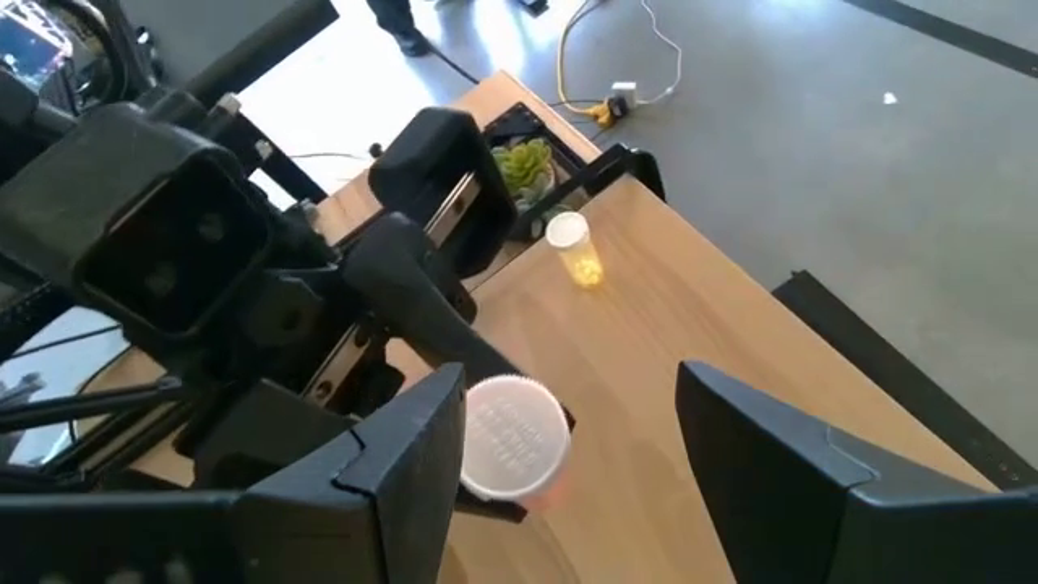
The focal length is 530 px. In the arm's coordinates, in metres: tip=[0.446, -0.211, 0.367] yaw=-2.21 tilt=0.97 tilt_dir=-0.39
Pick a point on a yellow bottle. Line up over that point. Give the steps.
Yellow bottle: pixel (571, 250)
Going straight down, the gripper lands at: (686, 528)
Offset right in the picture ≈ -0.041 m
Offset up in the picture ≈ 0.155 m
Picture right, in the arm's axes = (cos(yaw), sin(yaw)) = (cos(-2.21), sin(-2.21)) = (-0.597, -0.803)
Picture up, in the arm's axes = (-sin(yaw), cos(yaw)) = (0.803, -0.597)
Move = offset right × picture right + offset up × picture up = -0.041 × (-0.597, -0.803) + 0.155 × (0.803, -0.597) = (0.149, -0.060) m
New position = tip + move = (0.446, -0.211) + (0.149, -0.060) = (0.595, -0.271) m
Length of the move = √(0.149² + (-0.060)²) = 0.161 m
Lined up before moving (within 0.02 m)? 0.161 ≥ 0.02, so no
